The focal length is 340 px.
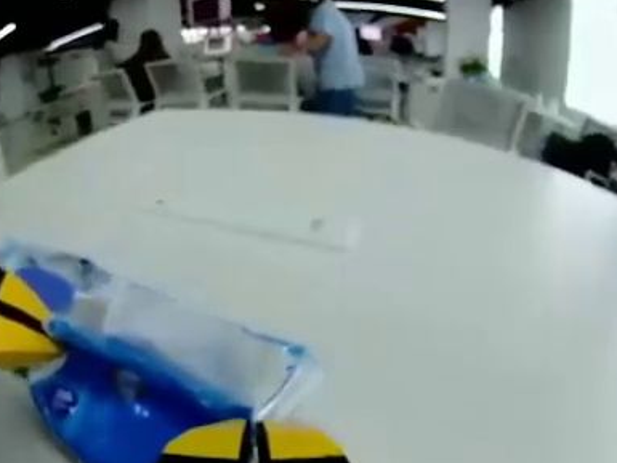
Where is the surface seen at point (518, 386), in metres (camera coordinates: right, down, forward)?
(0.157, 0.102, 0.192)

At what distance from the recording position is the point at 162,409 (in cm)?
12.9

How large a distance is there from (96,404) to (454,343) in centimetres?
23.6

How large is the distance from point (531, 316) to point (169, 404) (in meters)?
0.297

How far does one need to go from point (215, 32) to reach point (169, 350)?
3625 millimetres

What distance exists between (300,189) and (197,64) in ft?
7.642

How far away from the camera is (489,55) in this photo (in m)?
4.211

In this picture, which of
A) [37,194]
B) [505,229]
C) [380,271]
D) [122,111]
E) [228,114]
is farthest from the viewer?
[122,111]

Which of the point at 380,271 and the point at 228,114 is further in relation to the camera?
the point at 228,114

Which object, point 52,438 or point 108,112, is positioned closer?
point 52,438

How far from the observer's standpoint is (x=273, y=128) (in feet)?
2.350

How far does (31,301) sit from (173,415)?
9.8 cm

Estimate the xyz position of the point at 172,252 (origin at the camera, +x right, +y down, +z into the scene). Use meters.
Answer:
(-0.130, 0.019, 0.307)

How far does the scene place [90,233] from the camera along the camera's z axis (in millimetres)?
333

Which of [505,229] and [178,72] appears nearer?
[505,229]

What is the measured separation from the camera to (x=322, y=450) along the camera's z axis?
80 mm

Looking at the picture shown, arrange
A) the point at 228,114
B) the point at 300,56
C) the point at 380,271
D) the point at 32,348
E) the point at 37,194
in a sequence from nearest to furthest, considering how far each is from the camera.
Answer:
the point at 32,348 < the point at 380,271 < the point at 37,194 < the point at 228,114 < the point at 300,56

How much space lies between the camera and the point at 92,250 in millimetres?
304

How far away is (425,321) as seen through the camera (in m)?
0.247

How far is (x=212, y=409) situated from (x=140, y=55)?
2.939m

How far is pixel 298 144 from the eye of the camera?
24.00 inches

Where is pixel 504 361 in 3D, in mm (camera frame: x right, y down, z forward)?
(152, 90, 213)

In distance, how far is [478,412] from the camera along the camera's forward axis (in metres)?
0.177
